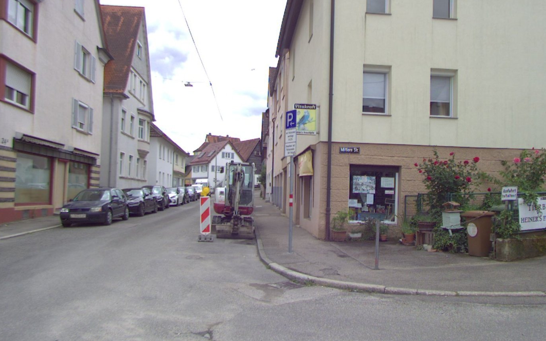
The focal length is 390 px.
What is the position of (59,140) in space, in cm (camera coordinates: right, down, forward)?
(-1027, -137, 1915)

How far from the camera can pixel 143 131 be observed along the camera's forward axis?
111 feet

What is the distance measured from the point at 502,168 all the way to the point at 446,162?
3633 mm

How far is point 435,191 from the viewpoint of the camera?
10095 millimetres

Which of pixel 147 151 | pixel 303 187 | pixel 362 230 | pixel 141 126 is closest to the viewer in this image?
pixel 362 230

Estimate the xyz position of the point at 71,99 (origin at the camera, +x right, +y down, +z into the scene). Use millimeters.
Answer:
(-10292, -3493, 20386)

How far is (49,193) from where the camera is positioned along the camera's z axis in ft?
61.1

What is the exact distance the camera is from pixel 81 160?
70.6ft

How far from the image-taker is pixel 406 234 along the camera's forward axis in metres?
10.1

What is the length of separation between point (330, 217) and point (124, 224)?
27.4ft

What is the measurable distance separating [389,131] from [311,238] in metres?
3.89

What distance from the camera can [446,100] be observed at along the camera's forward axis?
12.8 meters

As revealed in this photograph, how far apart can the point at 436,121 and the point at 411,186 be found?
6.86 ft

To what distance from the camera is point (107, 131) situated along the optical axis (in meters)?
27.8

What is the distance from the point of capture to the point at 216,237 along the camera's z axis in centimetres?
1207

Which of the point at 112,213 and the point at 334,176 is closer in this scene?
the point at 334,176

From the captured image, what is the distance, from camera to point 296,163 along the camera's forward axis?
17.2 meters

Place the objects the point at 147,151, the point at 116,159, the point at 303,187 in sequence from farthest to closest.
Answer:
the point at 147,151, the point at 116,159, the point at 303,187

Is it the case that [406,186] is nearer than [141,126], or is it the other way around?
[406,186]

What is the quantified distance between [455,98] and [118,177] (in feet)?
76.0

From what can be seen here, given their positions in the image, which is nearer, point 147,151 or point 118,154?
point 118,154

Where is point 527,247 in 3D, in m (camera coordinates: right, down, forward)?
(4.79, 1.39, 7.30)

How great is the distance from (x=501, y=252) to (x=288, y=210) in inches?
506
